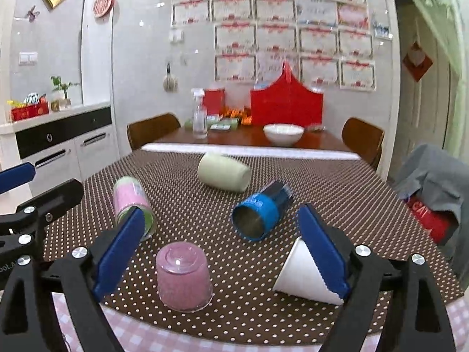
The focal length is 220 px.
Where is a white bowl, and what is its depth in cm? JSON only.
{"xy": [280, 134], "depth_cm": 82.2}
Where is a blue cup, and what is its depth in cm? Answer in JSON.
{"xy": [254, 218], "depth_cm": 34.0}
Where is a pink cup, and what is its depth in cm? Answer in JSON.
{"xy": [183, 276], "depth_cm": 19.2}
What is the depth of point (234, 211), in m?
0.346
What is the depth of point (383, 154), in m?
1.287
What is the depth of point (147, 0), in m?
1.298
